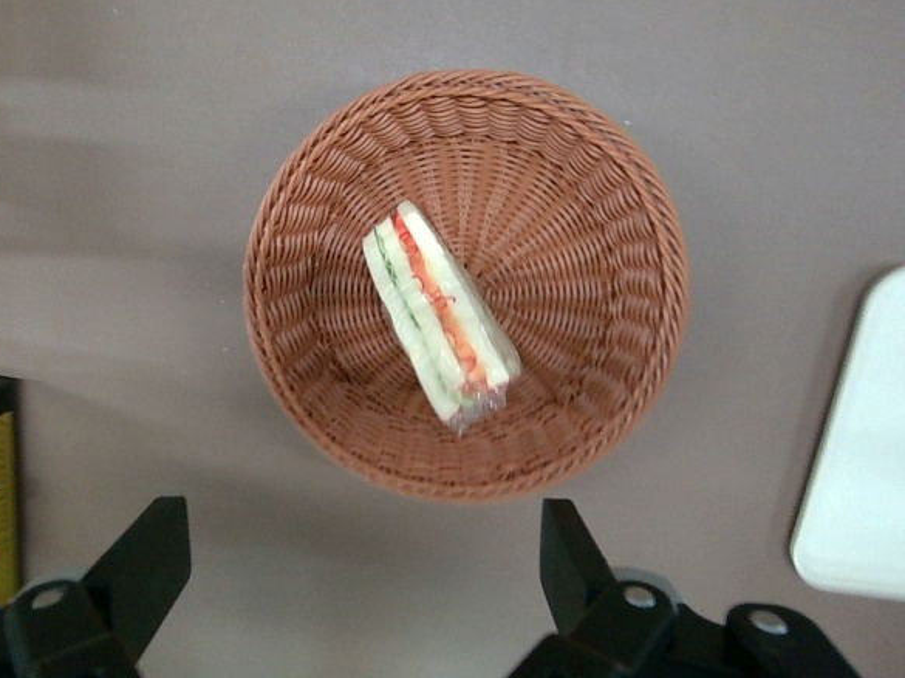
Prompt: Which direction and how far sideways to align the fingertips with the basket at (x=619, y=245)? [m] No need to be exact.
Response: Right 0.16 meters

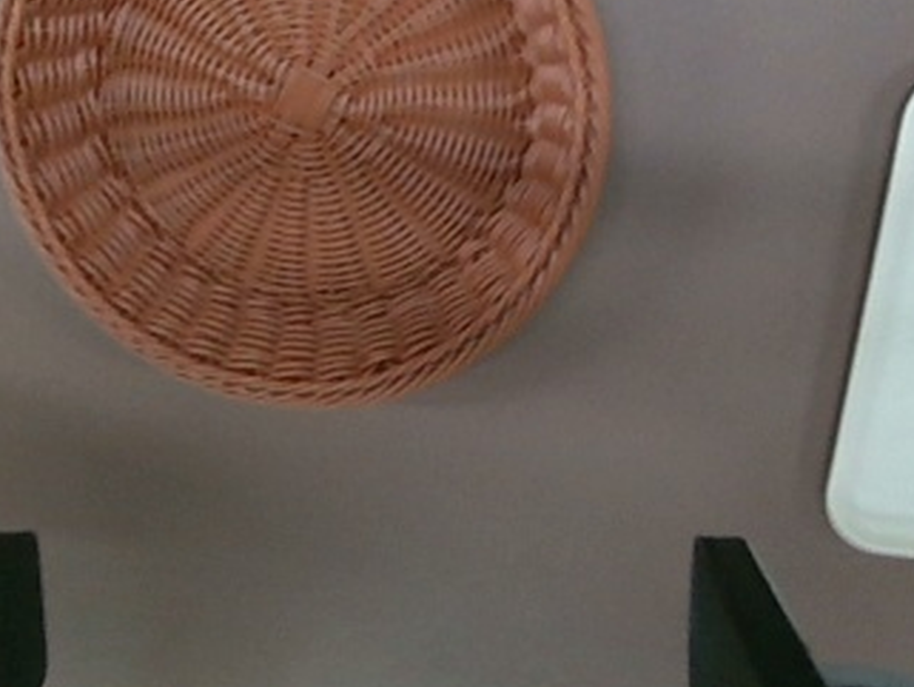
Prompt: Which direction and how far sideways to align the fingertips with the basket at (x=303, y=92)? [m] No need to be exact.
Response: Left 0.06 meters

